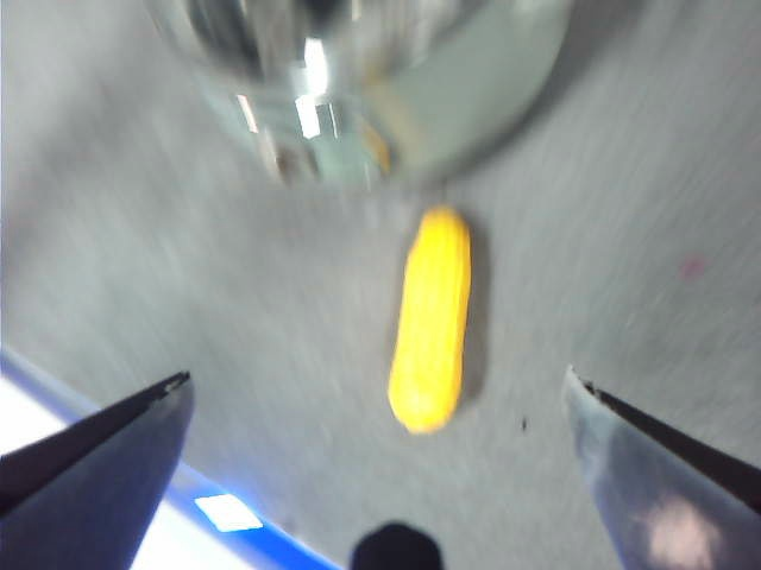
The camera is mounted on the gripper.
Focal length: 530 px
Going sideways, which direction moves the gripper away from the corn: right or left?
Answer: Left
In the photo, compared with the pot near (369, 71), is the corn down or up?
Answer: Down
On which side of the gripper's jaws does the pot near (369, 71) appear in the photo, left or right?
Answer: Left
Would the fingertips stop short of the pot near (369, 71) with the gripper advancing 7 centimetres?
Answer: Yes
